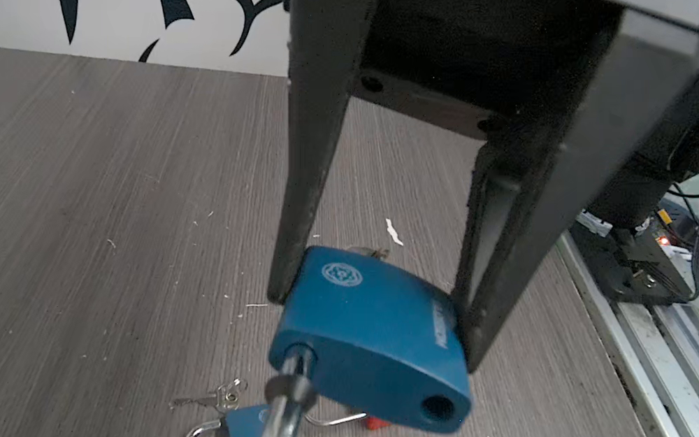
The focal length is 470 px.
Q1. camera to the spot at (638, 0) distance pls
Report lengths in millimetres. Number only.
A1. 111

Q2. Depth estimate for the spot at (77, 336), please. Report lengths in millimetres. Number only.
A2. 299

Q3. Estimate how far the spot at (582, 368) lies from the spot at (77, 336) in the physical scene. Report lengths in millimetres. Number only.
A3. 365

Q4. Quick one: depth of the spot at (652, 65) (millimetres)? Number only.
A4. 110

